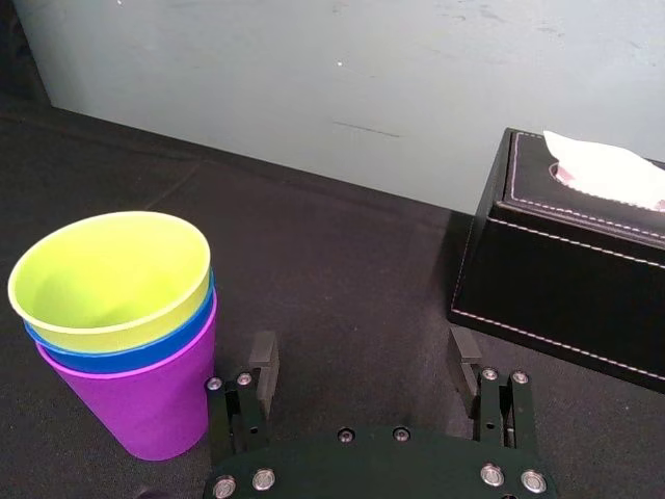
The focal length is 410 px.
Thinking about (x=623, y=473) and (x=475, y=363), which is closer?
(x=475, y=363)

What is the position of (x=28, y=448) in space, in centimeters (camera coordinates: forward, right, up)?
(19.0, -14.4, -9.0)

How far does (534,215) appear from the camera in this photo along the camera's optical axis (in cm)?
21.3

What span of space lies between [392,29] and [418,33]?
36 mm

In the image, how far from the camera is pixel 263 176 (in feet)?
1.33

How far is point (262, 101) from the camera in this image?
68.5 cm

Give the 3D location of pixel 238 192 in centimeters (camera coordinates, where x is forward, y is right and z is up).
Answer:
(37.9, -9.1, 5.9)

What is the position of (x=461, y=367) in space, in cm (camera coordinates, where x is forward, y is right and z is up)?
(16.5, 5.1, -4.5)

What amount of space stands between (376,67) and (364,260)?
385 mm

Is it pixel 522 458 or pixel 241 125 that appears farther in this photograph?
pixel 241 125

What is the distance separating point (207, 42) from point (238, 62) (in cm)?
6.1

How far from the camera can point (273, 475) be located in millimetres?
112

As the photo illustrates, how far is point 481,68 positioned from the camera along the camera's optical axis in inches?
21.20

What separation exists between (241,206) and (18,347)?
190mm

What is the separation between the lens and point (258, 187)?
0.39 meters

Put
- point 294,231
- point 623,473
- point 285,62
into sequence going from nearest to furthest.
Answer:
point 623,473
point 294,231
point 285,62

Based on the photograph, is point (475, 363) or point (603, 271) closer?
point (475, 363)

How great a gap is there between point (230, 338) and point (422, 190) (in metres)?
0.50

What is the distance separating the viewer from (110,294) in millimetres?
174

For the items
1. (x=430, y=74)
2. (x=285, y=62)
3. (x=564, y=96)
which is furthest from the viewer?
(x=285, y=62)

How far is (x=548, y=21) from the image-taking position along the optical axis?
1.590 ft

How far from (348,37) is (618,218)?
1.580 ft

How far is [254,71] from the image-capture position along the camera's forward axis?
660mm
